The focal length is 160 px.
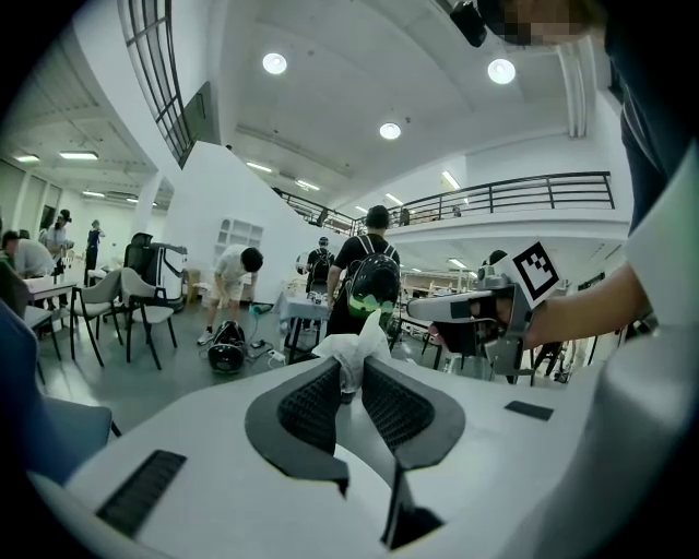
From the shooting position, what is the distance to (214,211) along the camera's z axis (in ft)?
10.61

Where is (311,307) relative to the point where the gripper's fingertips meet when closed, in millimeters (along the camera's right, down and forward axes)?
(-419, 272, 1593)

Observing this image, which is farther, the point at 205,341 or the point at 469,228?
the point at 469,228

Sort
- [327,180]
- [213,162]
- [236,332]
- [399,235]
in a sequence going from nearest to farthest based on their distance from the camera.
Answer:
1. [236,332]
2. [213,162]
3. [399,235]
4. [327,180]

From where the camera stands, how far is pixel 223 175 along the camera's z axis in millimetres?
3236

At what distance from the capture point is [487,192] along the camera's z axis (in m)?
3.33

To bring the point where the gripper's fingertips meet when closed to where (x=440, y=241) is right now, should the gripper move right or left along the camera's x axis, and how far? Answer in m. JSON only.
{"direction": "right", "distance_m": 2.510}

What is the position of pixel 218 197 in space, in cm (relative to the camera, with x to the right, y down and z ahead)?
(-330.8, -200.8, 325.5)

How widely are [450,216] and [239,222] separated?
6.01 metres

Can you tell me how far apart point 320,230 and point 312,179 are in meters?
5.40

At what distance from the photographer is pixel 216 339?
1.36 meters

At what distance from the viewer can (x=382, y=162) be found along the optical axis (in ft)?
21.12

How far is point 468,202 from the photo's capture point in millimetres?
3888

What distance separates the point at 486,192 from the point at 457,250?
190.6 centimetres

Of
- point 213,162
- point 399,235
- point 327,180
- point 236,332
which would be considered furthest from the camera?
point 327,180

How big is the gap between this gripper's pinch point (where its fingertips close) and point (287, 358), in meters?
2.27

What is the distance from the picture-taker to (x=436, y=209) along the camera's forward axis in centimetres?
467.9

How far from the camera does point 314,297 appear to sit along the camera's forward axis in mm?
1807

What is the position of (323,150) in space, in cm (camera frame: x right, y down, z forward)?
(-122.0, -578.8, 638.5)

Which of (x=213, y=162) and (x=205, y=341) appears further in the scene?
(x=213, y=162)

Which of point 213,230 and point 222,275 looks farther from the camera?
point 213,230

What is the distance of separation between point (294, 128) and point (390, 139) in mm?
3894

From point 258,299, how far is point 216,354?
309.9 cm

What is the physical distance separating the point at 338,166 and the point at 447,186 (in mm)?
5448

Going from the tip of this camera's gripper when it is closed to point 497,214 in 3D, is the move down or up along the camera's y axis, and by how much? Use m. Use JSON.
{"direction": "up", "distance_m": 1.411}

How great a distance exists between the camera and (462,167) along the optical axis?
523.8cm

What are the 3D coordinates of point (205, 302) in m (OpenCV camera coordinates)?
(-3.297, 0.601, 3.025)
